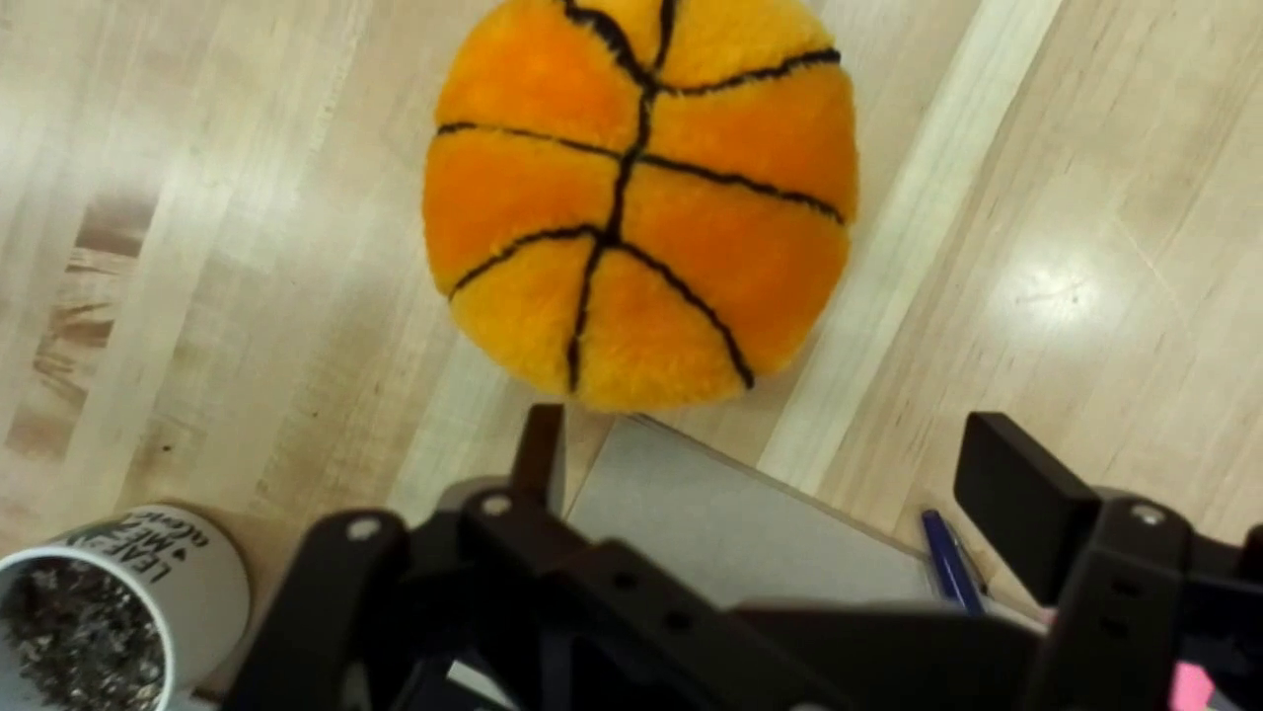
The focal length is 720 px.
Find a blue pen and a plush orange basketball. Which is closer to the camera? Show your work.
Blue pen: at (950, 562), depth ≈ 27.6 cm
Plush orange basketball: at (640, 206), depth ≈ 18.2 cm
Comparison: 18.2 < 27.6
Closer to the camera: plush orange basketball
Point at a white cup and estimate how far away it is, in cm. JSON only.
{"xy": [191, 568], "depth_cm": 27.3}
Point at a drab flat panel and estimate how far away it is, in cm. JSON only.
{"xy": [730, 533], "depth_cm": 28.9}
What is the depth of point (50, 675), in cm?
27.4
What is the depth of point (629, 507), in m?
0.29
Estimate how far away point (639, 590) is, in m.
0.09
